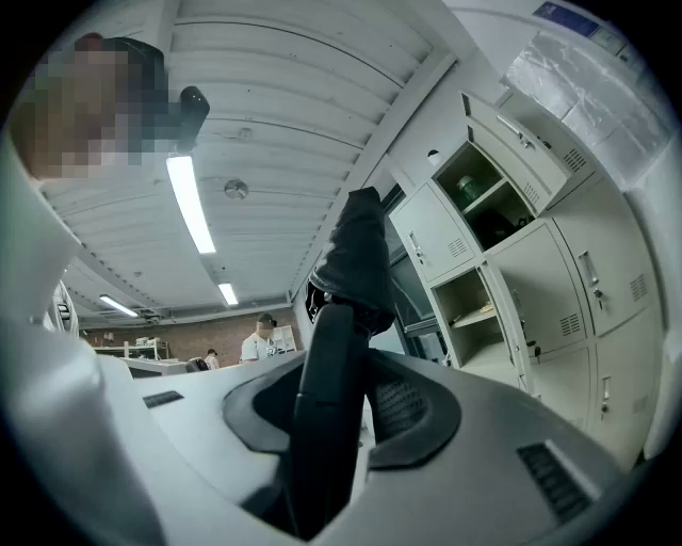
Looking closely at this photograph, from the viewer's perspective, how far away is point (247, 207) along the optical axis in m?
1.707

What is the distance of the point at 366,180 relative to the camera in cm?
167.5

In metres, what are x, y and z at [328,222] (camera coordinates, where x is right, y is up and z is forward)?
(-0.214, 0.719, 2.352)

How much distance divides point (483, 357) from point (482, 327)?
319 mm

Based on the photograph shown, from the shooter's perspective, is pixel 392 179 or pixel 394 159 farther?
pixel 392 179

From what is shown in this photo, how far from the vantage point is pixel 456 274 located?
2.040ft

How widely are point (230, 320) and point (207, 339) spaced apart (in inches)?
33.45

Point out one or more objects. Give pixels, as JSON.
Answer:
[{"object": "folded canopy", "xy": [351, 256]}]

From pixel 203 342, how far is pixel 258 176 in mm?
4514

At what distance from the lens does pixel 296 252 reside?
2960mm

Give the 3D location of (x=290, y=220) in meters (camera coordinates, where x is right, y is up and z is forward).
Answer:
(-0.750, 0.714, 2.179)

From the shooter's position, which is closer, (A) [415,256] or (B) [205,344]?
(A) [415,256]

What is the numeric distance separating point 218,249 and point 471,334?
3073mm

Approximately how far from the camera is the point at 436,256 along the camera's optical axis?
0.699m

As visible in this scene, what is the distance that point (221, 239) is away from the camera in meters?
1.968

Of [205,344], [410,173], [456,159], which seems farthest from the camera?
[205,344]

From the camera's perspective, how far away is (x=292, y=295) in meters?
4.655

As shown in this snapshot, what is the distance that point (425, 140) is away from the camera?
1.033 meters
